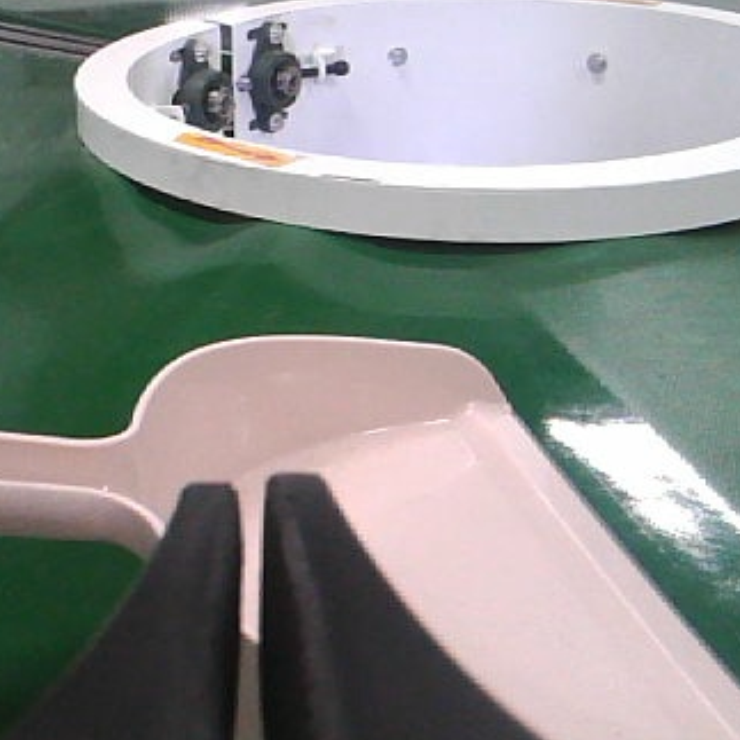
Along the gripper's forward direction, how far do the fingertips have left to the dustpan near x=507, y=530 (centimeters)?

22.6

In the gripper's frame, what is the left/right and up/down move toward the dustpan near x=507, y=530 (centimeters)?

right by 9.4 / down by 15.2

